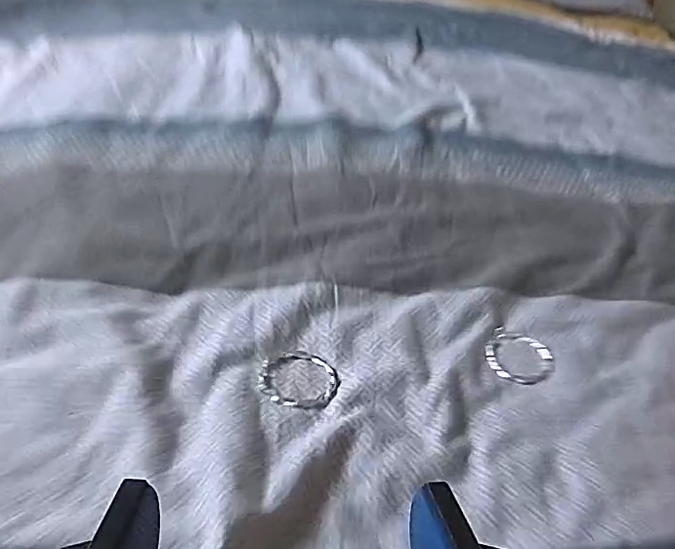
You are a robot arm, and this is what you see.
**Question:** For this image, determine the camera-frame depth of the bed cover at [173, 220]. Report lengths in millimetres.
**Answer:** The bed cover at [173, 220] sits about 411 mm away.

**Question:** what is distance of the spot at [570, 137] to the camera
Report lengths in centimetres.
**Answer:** It's 62.8 cm away.

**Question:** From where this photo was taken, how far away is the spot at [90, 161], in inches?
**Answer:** I'd say 18.7 in.

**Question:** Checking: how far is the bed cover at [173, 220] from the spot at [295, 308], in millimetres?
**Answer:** Somewhere around 124 mm.

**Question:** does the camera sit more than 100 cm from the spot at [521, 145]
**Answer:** no

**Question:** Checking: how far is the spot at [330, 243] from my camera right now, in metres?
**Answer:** Depth: 0.403 m.

